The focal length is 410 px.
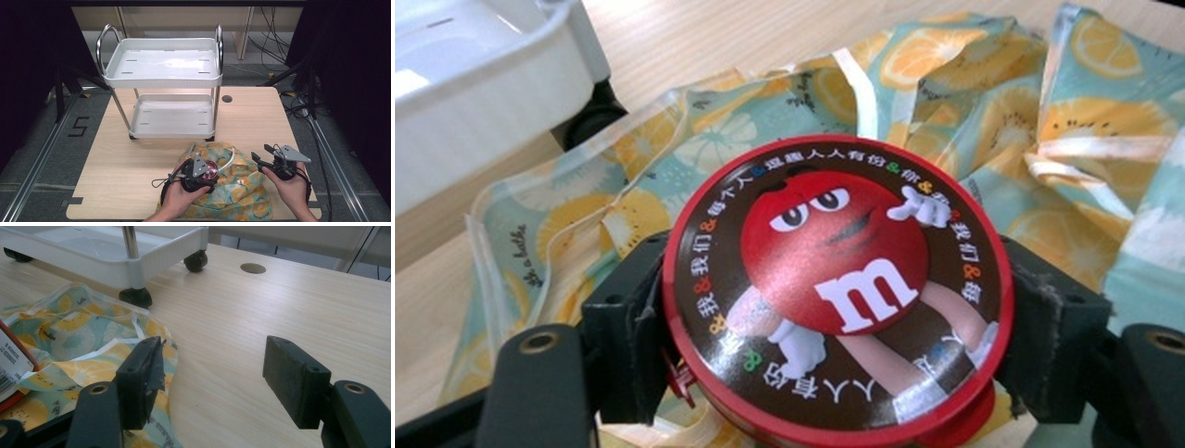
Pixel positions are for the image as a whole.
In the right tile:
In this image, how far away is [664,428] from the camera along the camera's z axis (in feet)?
0.396

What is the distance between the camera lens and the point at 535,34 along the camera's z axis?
0.485ft

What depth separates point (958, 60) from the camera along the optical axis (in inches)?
7.22

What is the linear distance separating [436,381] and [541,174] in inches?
3.36

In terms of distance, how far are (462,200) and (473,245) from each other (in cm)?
8.4

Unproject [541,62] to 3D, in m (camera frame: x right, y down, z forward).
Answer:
(-0.095, -0.062, 0.154)

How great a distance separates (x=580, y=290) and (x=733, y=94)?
0.108m

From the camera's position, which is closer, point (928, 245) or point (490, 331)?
point (928, 245)

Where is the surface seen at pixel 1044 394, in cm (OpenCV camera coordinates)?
(4.5, 3.0, 7.1)

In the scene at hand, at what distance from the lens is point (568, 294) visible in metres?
0.154

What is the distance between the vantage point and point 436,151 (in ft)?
0.470

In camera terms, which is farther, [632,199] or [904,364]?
[632,199]

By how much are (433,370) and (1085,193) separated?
0.243m

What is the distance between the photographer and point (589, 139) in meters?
0.192

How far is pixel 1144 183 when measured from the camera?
0.404 ft

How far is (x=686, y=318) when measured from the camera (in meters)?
0.073

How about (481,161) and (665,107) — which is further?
(665,107)
